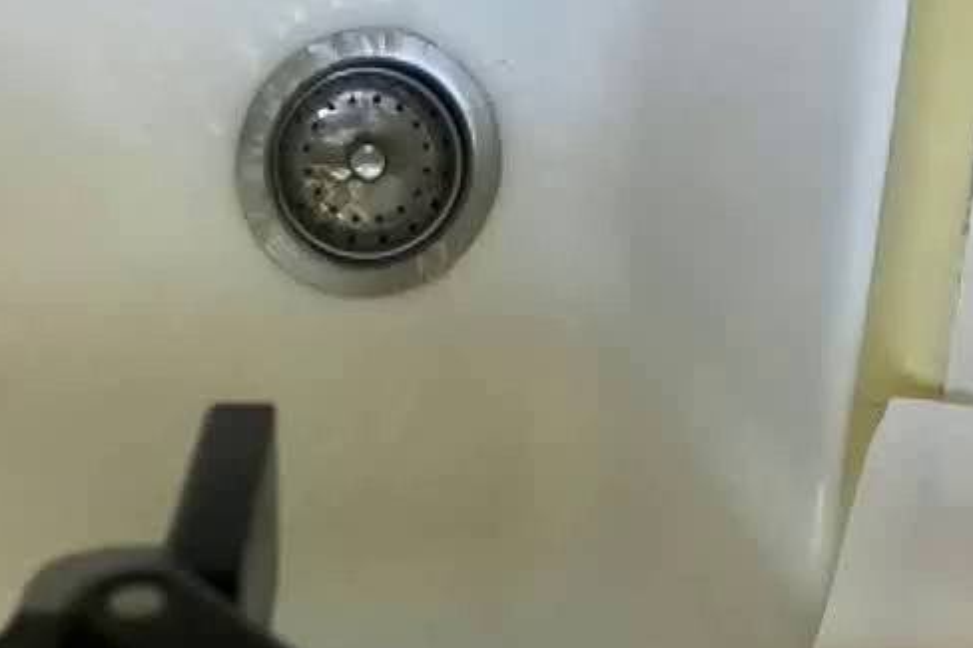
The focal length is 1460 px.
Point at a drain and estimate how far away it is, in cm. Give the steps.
Location: (369, 132)
Edges: (367, 30), (367, 294)
Size in the image = 294 - 30 = 264 px
True size ≈ 11.0 cm
Distance = focal length × true size / size in the image = 1460 × 11.0 / 264 = 60.8 cm
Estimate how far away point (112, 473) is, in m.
0.618
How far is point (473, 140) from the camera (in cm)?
61.2
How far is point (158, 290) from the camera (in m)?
0.603
